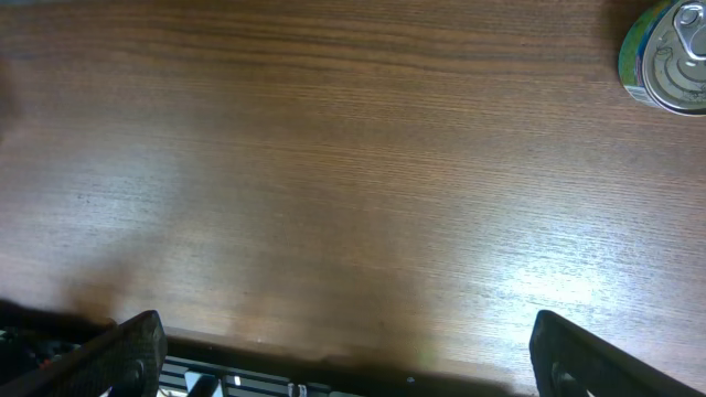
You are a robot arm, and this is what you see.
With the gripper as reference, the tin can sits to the right.
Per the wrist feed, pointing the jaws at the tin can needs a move up.
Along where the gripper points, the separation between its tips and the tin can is 0.158 m.
